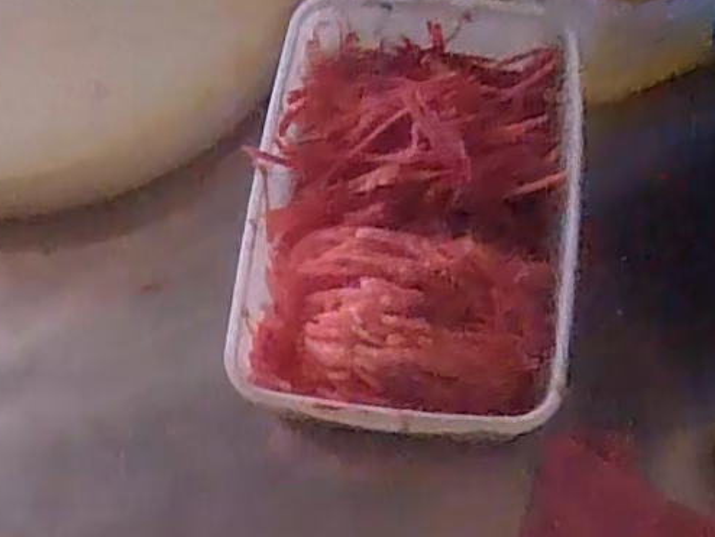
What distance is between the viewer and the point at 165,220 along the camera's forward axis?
57.1cm

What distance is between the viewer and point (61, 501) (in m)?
0.53

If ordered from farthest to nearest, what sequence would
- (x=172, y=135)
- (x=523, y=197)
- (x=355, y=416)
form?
1. (x=172, y=135)
2. (x=523, y=197)
3. (x=355, y=416)

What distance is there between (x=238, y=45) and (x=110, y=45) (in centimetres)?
8.1

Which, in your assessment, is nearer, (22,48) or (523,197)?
(523,197)

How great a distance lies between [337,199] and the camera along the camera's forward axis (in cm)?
49.9

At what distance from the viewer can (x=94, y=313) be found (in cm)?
57.1

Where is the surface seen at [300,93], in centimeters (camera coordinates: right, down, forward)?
(-3.4, -10.3, 51.5)

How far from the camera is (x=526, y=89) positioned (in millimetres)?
523

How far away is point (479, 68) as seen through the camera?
1.785ft

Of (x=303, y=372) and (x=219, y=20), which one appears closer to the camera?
(x=303, y=372)

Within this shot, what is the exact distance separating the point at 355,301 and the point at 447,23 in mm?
204

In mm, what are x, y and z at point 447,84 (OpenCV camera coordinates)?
(54, -110, 520)

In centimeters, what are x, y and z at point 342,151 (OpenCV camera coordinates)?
(-0.9, -6.9, 51.1)

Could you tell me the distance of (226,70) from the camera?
0.59 m

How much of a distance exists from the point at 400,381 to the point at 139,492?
0.20 meters

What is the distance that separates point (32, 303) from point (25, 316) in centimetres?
1.2

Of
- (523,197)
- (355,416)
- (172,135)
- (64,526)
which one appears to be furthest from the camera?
(172,135)

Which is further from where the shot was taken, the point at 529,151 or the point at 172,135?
the point at 172,135

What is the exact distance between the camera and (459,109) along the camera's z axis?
0.51 meters

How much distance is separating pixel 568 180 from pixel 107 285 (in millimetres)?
305

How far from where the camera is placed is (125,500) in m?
0.53

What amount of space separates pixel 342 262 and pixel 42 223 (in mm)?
250
